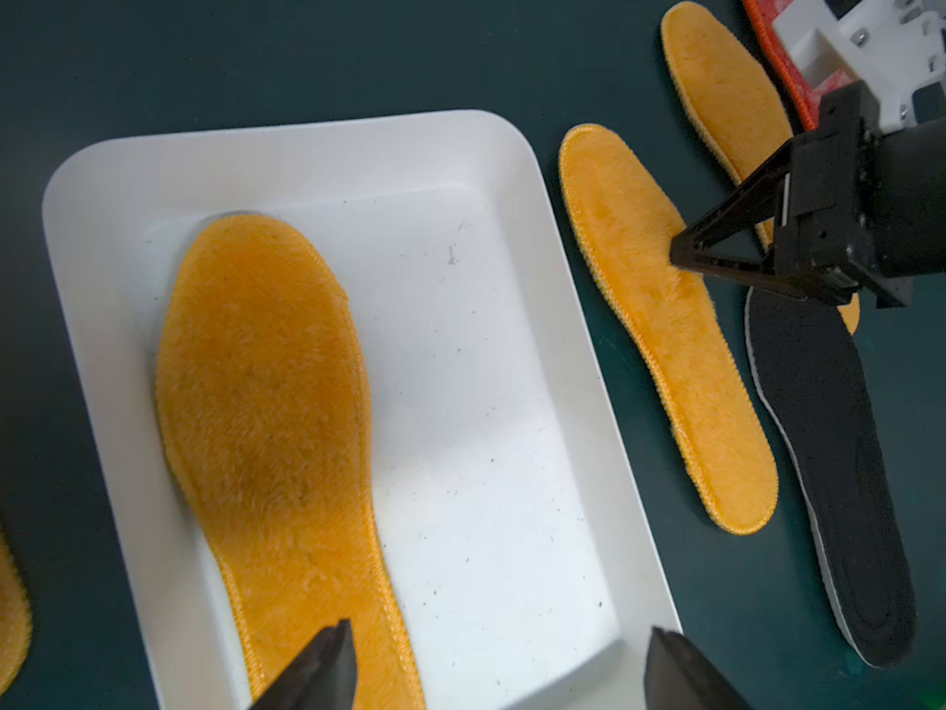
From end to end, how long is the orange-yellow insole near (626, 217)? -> 23.5 cm
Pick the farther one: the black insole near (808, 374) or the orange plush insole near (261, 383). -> The black insole
